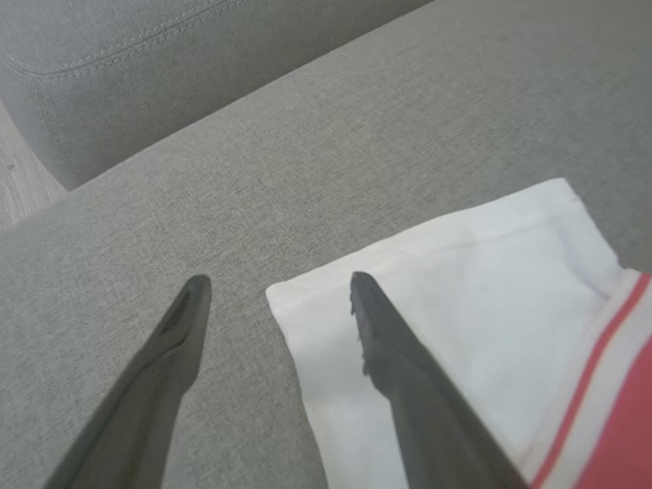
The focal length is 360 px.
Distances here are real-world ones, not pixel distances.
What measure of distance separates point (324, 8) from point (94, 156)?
24.2 centimetres

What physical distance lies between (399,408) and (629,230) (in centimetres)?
15.3

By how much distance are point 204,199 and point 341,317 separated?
89 millimetres

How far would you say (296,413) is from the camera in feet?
0.437

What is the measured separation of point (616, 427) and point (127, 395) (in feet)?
0.535

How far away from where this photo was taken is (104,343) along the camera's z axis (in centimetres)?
14.1

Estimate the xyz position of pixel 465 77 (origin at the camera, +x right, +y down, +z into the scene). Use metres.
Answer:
(0.076, -0.091, 0.205)

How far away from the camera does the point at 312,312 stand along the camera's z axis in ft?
0.486

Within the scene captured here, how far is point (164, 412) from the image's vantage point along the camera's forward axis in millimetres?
66

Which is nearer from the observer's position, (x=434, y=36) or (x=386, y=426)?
(x=386, y=426)

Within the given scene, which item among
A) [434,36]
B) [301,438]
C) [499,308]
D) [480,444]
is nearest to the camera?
[480,444]

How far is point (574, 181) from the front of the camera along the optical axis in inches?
6.92

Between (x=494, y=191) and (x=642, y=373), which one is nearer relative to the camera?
(x=642, y=373)

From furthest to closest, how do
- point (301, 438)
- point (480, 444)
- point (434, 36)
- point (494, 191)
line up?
point (434, 36), point (494, 191), point (301, 438), point (480, 444)

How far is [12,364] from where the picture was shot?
0.449ft

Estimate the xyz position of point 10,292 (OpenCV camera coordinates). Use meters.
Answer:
(-0.156, 0.024, 0.153)

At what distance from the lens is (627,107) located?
0.640 feet

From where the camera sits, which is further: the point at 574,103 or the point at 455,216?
the point at 574,103

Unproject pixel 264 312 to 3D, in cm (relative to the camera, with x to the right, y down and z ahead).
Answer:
(-2.6, 2.9, 14.8)

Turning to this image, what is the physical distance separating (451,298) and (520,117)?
106 millimetres

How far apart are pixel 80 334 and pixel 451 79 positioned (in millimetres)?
228

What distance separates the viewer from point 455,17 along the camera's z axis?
0.760 ft

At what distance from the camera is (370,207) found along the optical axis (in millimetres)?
170
